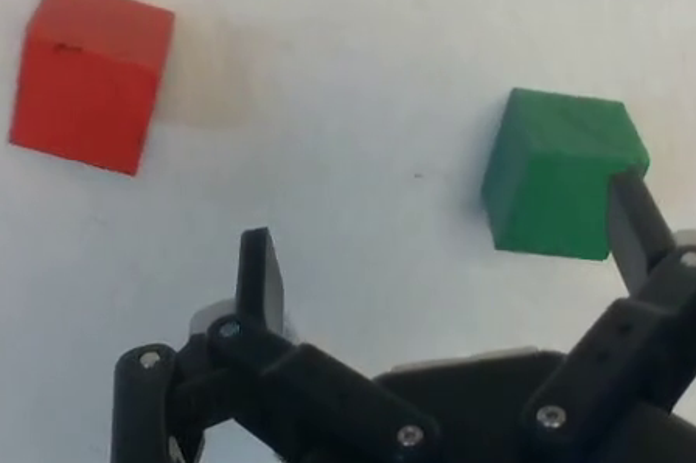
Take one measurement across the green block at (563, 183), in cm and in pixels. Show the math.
Physical size ≈ 6.7 cm
Opposite edges: (555, 254), (575, 97)
Size in pixels = √((575 - 555)² + (254 - 97)²) = 158 px
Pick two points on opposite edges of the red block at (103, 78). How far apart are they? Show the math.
Physical size ≈ 4.8 cm
Opposite edges: (23, 57), (156, 92)
Size in pixels = √((156 - 23)² + (92 - 57)²) = 138 px
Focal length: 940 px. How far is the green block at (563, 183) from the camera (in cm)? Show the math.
Depth = focal length × physical size / size in pixels = 940 × 6.7 / 158 = 39.9 cm
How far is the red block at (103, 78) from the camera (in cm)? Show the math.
Depth = focal length × physical size / size in pixels = 940 × 4.8 / 138 = 32.7 cm
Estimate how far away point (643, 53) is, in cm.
39.1
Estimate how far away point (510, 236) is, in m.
0.39
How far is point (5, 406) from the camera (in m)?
0.53
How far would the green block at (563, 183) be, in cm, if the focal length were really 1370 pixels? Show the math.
Depth = focal length × physical size / size in pixels = 1370 × 6.7 / 158 = 58.1 cm
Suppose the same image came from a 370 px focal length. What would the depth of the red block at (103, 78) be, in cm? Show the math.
Depth = focal length × physical size / size in pixels = 370 × 4.8 / 138 = 12.9 cm
